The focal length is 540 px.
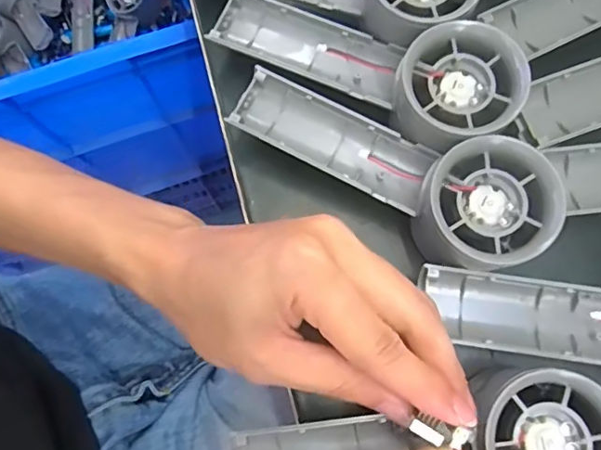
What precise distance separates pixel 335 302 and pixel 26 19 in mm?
693

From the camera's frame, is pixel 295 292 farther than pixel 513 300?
No

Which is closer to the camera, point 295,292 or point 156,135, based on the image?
point 295,292

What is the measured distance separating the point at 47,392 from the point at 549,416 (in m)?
0.293

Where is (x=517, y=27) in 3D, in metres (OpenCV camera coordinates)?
(0.117, -0.106, 0.289)

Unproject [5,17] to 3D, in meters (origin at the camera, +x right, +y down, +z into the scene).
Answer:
(-0.388, -0.274, 0.702)

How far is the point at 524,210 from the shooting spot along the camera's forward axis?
0.241 metres

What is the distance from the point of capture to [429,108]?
0.826 ft

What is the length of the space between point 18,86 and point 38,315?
0.180 metres

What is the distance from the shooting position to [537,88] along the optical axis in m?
0.275

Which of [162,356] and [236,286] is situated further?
[162,356]

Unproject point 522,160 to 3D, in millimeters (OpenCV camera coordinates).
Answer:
(99, -29, 242)

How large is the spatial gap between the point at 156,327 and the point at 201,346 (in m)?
0.227

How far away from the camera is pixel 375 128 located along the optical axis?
0.884ft

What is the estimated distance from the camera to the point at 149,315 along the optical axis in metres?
0.433

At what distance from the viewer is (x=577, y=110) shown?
0.281 meters

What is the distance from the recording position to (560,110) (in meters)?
0.280

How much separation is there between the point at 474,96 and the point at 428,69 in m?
0.025

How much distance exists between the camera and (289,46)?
291 mm

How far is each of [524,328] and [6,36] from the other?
0.740 m

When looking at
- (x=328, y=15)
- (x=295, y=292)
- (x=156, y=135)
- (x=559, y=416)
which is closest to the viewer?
(x=295, y=292)

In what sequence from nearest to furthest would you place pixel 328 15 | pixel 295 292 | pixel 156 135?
pixel 295 292 < pixel 328 15 < pixel 156 135

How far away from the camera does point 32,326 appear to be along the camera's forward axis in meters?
0.428
